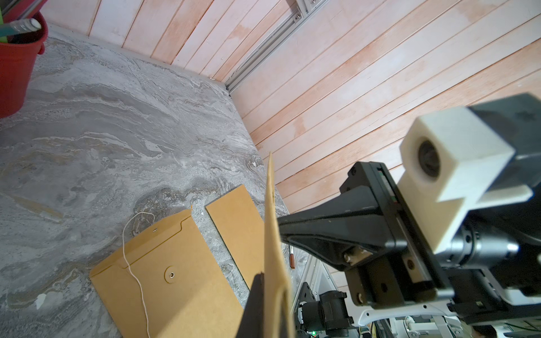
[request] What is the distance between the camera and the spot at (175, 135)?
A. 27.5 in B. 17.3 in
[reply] B
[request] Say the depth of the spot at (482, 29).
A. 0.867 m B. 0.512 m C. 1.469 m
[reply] B
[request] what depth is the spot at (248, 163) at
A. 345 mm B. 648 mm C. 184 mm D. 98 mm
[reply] B
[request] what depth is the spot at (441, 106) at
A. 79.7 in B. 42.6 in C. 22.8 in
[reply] C
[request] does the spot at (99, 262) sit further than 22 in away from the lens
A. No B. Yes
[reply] A
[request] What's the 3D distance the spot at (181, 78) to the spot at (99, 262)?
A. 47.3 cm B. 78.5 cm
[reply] A
